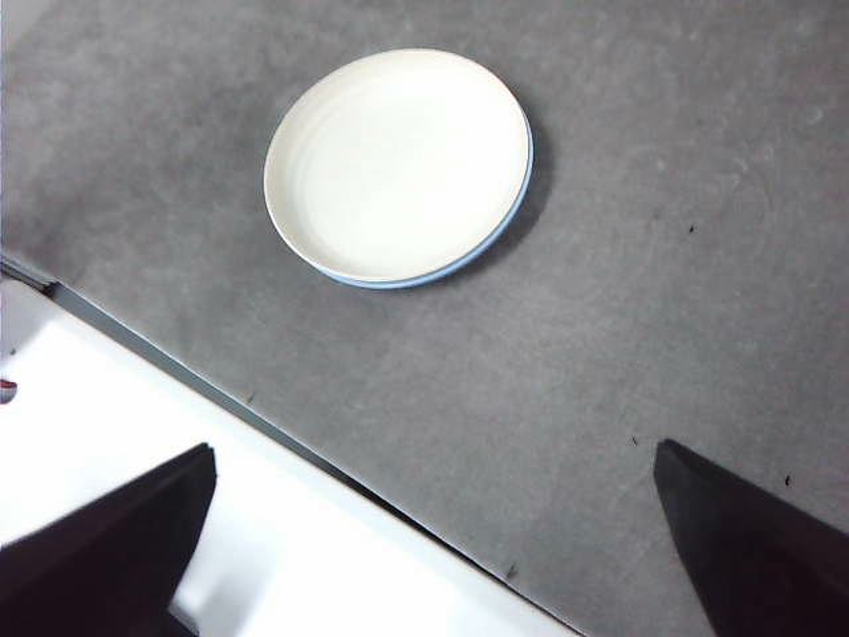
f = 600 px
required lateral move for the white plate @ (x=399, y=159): left
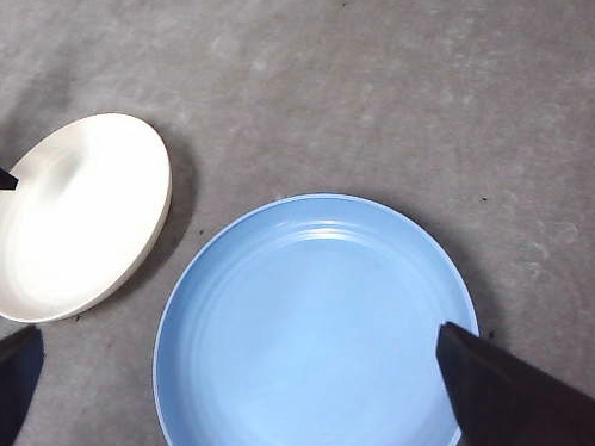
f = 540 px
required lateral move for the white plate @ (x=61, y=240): left
